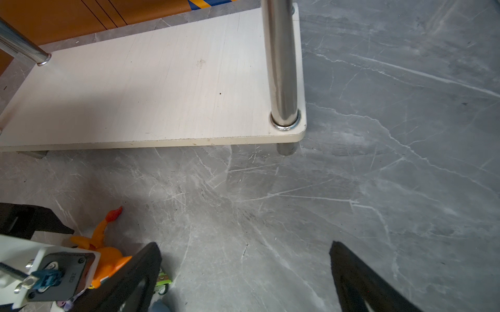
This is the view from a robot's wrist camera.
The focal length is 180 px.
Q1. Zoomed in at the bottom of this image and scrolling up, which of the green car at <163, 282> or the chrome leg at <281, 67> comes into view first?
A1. the green car

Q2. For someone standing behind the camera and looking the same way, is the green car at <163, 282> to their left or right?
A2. left

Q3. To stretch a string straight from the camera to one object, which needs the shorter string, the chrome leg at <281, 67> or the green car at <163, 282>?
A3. the chrome leg

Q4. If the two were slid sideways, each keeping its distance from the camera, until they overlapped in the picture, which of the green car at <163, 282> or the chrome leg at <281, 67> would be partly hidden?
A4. the green car

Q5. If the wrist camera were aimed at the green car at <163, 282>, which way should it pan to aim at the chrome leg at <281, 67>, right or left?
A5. right

